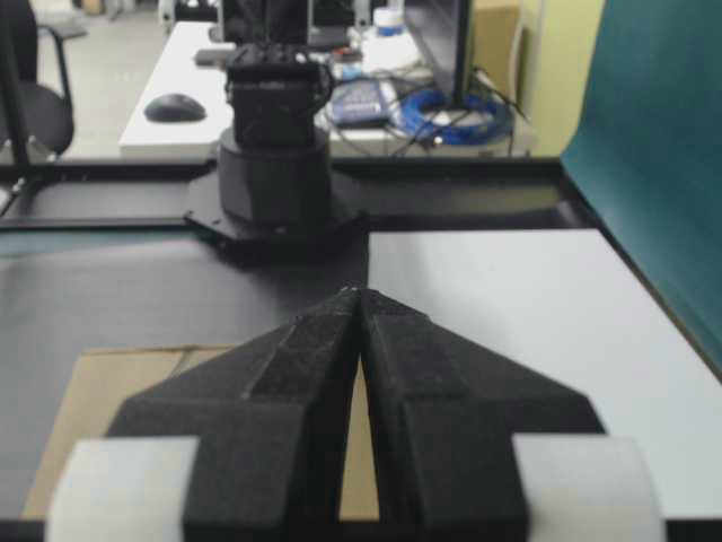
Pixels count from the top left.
Question: So how far away from us is pixel (692, 282) in this picture?
Answer: 0.675 metres

Question: Pixel (543, 399) or pixel (599, 93): which one is farther away from the camera?
Answer: Pixel (599, 93)

Question: i need the depth for pixel (606, 75)
Answer: 0.849 metres

